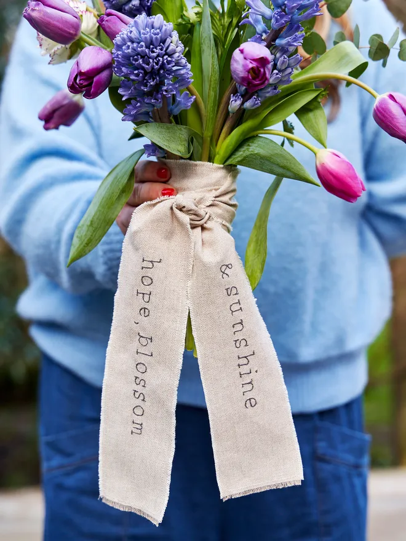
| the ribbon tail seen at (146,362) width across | 0.07 m. |
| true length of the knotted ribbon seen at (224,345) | 0.36 m. |
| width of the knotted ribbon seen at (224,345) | 0.17 m. |
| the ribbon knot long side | 0.04 m. |
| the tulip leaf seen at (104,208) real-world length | 0.14 m. |
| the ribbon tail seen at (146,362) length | 0.31 m. |
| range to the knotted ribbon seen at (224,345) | 0.94 m. |
